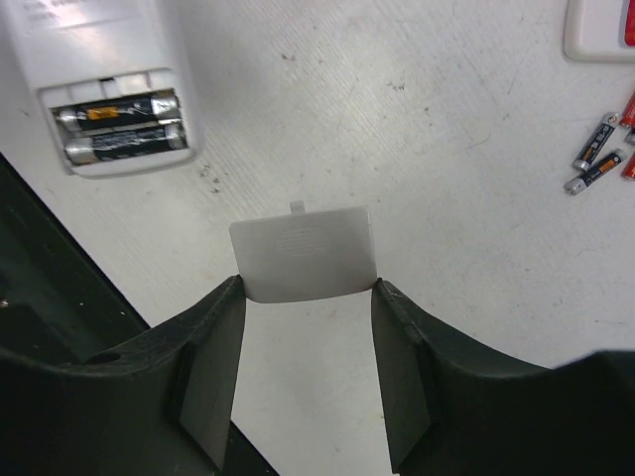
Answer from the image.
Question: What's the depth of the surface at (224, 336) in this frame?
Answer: 10.8 cm.

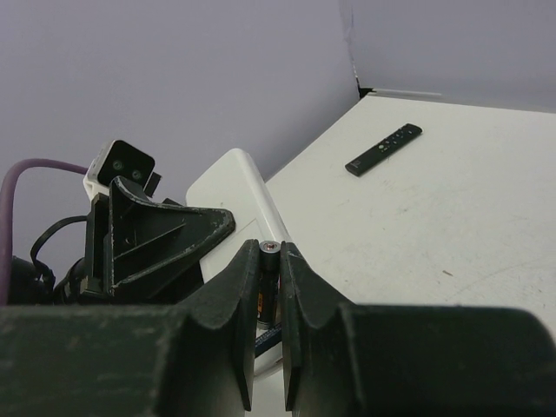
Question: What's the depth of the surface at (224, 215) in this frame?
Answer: 18.3 cm.

